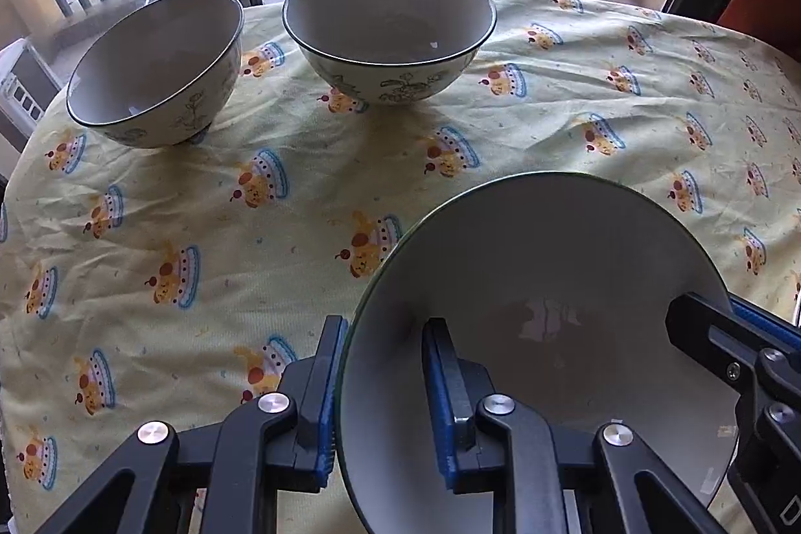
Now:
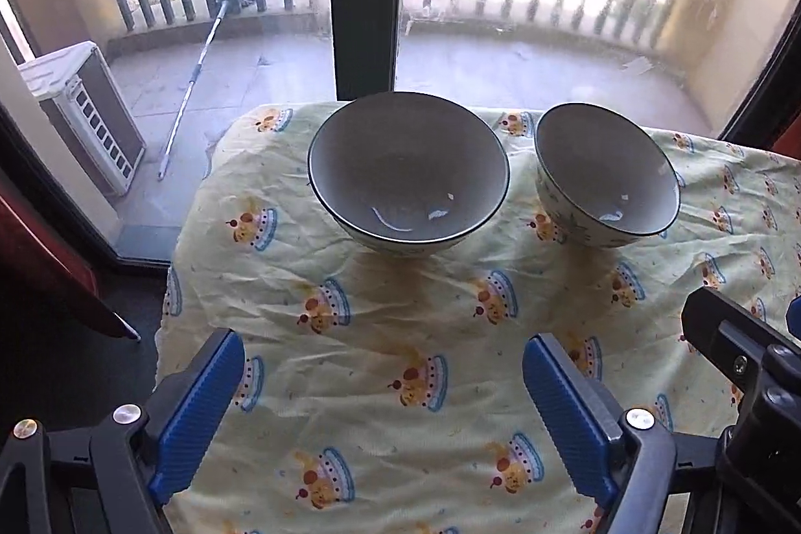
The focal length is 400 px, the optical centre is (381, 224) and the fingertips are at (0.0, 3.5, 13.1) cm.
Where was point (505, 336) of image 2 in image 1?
[267, 221]
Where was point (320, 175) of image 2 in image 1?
[78, 92]
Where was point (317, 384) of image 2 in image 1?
[92, 287]
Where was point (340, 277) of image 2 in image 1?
[122, 183]
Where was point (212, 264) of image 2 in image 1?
[32, 192]
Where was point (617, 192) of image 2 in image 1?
[424, 41]
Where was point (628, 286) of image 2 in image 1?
[452, 153]
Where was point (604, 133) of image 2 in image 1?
out of view
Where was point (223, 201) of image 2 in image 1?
[46, 137]
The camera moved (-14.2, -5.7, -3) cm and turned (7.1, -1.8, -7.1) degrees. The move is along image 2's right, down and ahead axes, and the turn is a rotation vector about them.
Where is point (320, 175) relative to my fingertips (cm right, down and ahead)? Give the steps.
Same point in image 1: (78, 92)
Lens distortion: too large to triangulate
Depth by eye ≈ 23.9 cm
Right of the camera = (x - centre x) · depth / focal length = (320 - 381) · 23.9 / 400 = -3.6 cm
Down from the camera = (y - centre y) · depth / focal length = (175 - 224) · 23.9 / 400 = -2.9 cm
Offset = (right, down, depth) - fingertips = (-3.6, -2.9, 23.9) - (0.0, 3.5, 13.1) = (-3.6, -6.4, 10.8) cm
Would closing now pinch that exact spot? no
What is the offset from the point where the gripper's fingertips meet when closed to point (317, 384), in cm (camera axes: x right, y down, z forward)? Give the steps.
Same point in image 1: (92, 287)
Lens distortion: too large to triangulate
Depth by eye ≈ 23.2 cm
Right of the camera ≈ -4.0 cm
Down from the camera ≈ 9.9 cm
Offset = (right, down, depth) - fingertips = (-4.0, 9.9, 23.2) - (0.0, 3.5, 13.1) = (-4.0, 6.4, 10.1) cm
Would closing now pinch that exact spot? no
